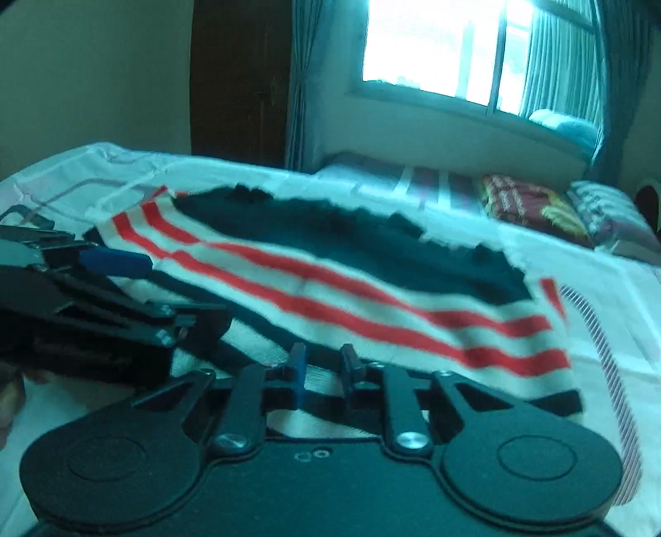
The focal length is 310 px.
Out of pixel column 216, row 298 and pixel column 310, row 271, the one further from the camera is pixel column 310, row 271.
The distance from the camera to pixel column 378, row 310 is twenty centimetres.
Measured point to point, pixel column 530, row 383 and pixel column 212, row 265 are twenty-five centimetres apart.
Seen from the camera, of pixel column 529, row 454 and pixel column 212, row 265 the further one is pixel column 212, row 265.
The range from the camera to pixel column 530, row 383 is sixteen centimetres.
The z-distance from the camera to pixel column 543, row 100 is two hundred six centimetres.
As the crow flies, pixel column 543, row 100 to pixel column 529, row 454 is three hundred forty-eight centimetres.
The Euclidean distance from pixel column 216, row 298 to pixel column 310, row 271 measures seven centimetres.
